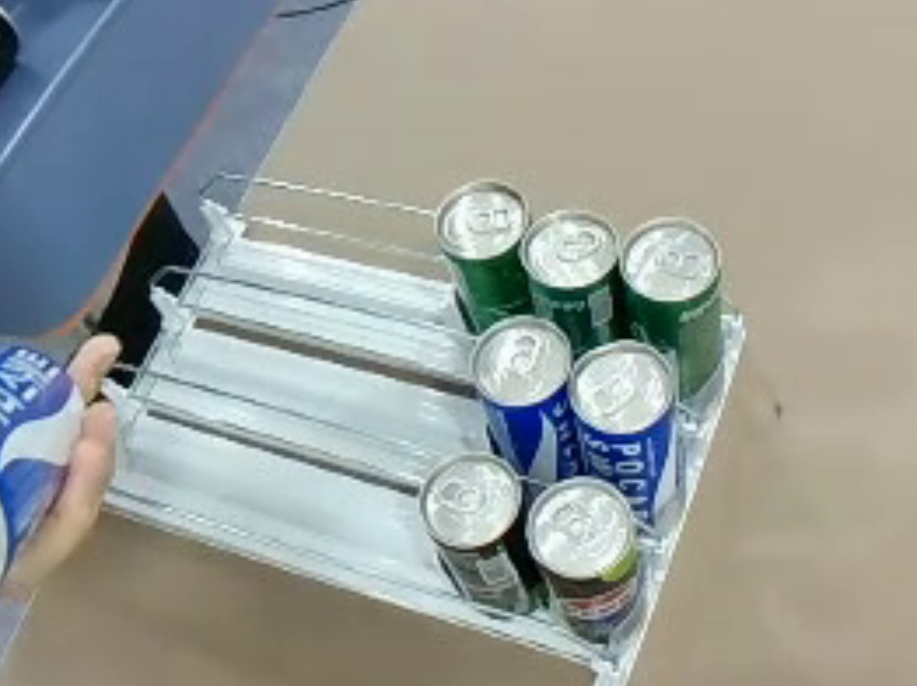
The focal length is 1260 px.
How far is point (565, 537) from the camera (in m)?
0.596
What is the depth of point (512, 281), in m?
0.676
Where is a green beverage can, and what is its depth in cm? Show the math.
Location: (670, 267)
Edge pixels: (629, 310), (720, 306)
Span in pixels = sqrt((720 - 629)^2 + (310 - 306)^2) = 91 px
Real span ≈ 4.7 cm
Distance from the camera = focal length * real span / span in pixels = 1260 * 4.7 / 91 = 65.1 cm
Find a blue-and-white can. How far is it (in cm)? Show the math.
Location: (621, 386)
Edge pixels: (581, 439), (676, 432)
Span in pixels = sqrt((676 - 581)^2 + (439 - 432)^2) = 95 px
Real span ≈ 4.7 cm
Distance from the camera = focal length * real span / span in pixels = 1260 * 4.7 / 95 = 62.3 cm
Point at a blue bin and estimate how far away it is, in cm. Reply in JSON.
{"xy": [29, 194], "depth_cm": 53.6}
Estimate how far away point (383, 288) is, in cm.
82.3
